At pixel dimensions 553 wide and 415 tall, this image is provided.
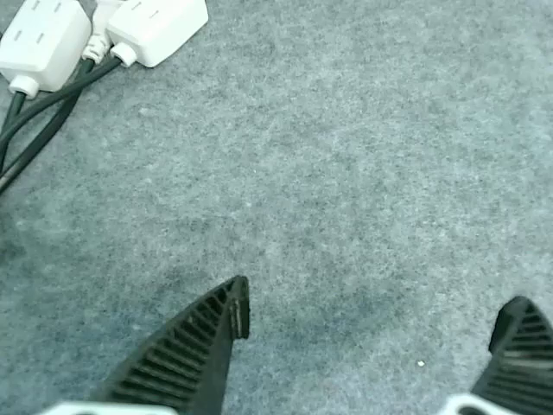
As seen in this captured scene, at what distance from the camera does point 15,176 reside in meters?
0.174

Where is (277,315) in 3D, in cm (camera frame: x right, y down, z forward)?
(-0.3, 4.2, 15.5)

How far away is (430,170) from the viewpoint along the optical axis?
0.578 feet

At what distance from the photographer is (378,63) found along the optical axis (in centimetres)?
20.3

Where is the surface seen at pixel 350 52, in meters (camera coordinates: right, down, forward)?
(0.034, -0.082, 0.206)

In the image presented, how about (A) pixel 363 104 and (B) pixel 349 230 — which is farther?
(A) pixel 363 104

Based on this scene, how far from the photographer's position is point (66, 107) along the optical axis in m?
0.189

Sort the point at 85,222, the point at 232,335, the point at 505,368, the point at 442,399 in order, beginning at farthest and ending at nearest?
the point at 85,222 → the point at 442,399 → the point at 232,335 → the point at 505,368

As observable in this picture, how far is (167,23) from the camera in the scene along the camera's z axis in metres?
0.196

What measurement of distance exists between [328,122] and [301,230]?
58mm

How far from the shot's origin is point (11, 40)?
0.184 metres

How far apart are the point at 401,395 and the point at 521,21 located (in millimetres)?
205

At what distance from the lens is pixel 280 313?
0.509 feet

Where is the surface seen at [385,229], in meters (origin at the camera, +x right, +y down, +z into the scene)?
(0.042, 0.009, 0.165)

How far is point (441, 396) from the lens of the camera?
144 millimetres

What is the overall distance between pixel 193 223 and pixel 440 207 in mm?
106

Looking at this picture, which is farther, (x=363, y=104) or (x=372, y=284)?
(x=363, y=104)

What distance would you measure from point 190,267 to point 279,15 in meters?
0.146

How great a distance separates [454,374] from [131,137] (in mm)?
171

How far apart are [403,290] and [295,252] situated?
46 millimetres

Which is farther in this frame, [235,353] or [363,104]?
[363,104]

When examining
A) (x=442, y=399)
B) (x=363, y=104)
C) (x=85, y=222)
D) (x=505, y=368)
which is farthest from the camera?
(x=363, y=104)

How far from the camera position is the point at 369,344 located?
150mm
